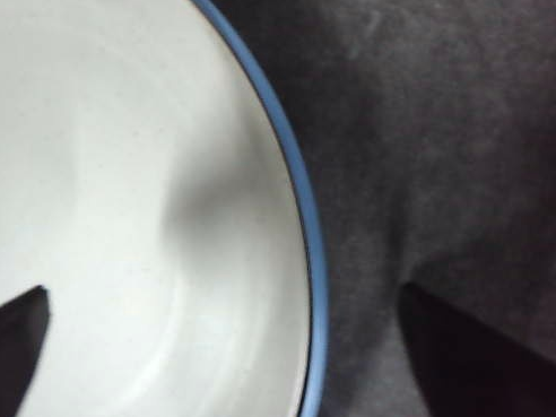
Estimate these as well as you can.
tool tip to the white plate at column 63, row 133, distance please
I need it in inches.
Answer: 3.1 inches
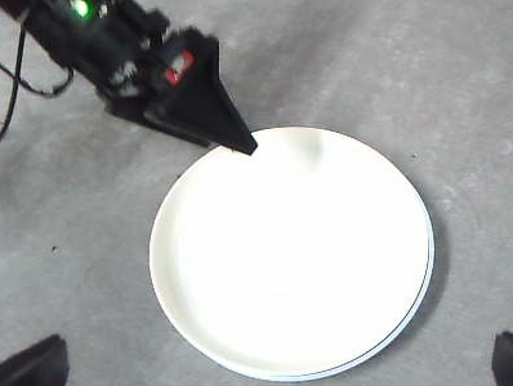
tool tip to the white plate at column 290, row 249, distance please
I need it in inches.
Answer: 13.0 inches
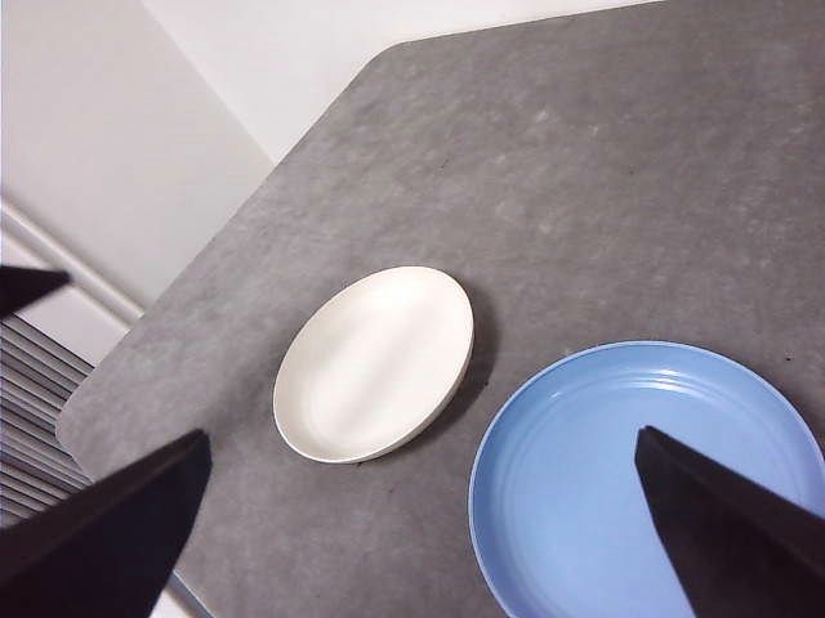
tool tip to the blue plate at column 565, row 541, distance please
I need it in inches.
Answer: 10.7 inches
